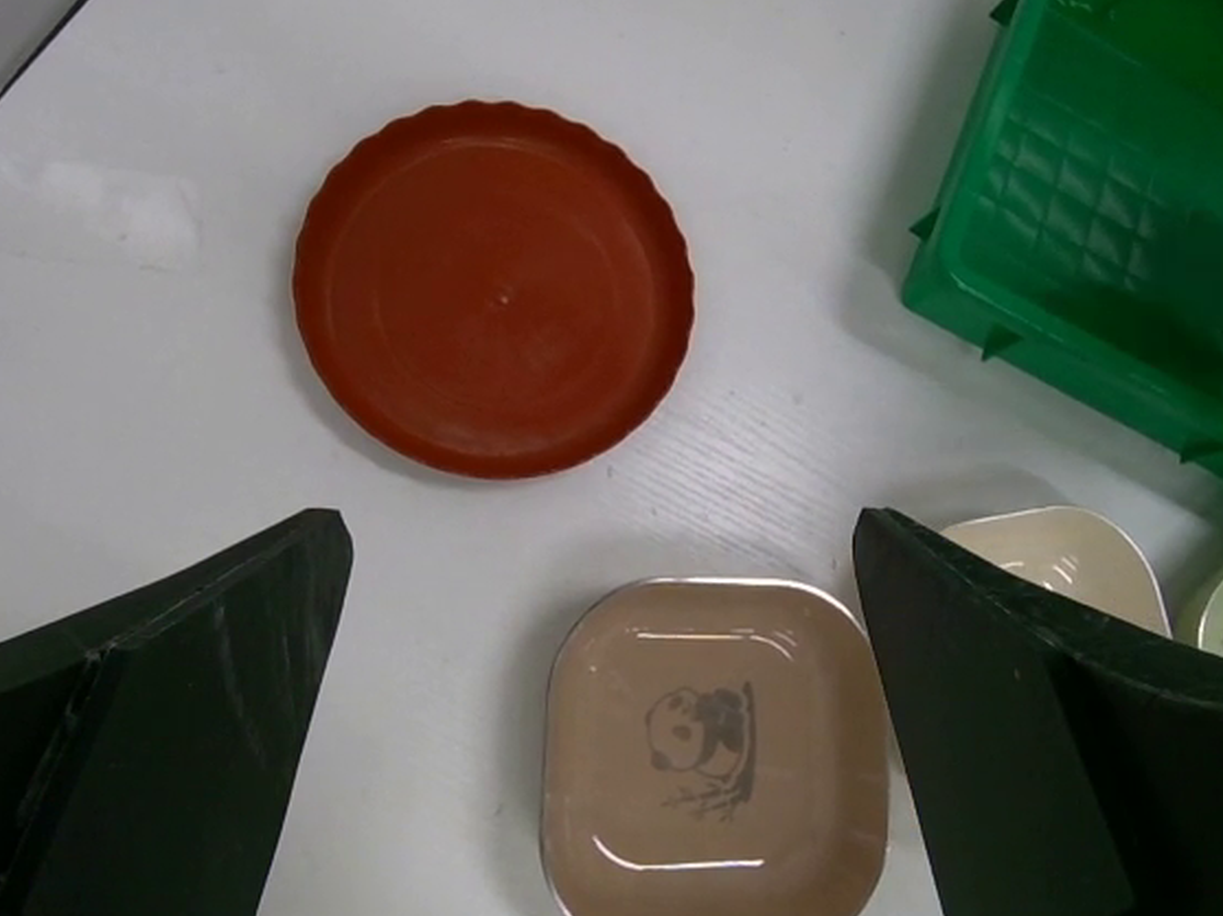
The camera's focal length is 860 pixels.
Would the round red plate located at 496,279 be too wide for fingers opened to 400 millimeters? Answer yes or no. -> No
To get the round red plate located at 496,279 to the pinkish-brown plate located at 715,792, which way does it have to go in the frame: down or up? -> Down
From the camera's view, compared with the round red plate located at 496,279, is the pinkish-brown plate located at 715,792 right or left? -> Right
